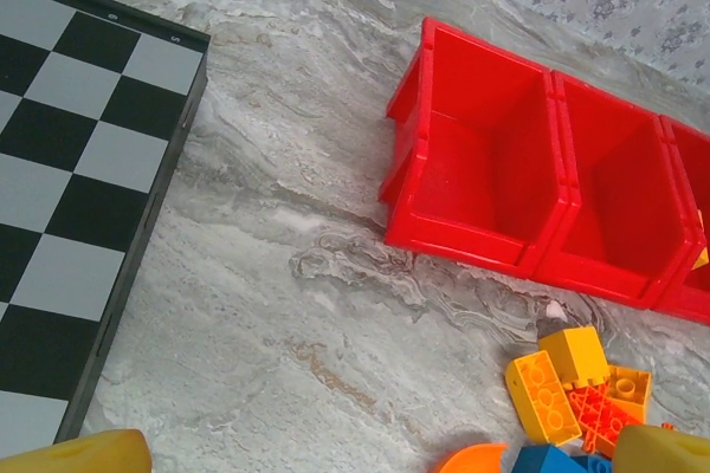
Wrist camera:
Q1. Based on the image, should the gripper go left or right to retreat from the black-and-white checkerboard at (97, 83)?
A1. right

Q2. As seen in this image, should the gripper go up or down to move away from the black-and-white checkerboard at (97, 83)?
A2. down

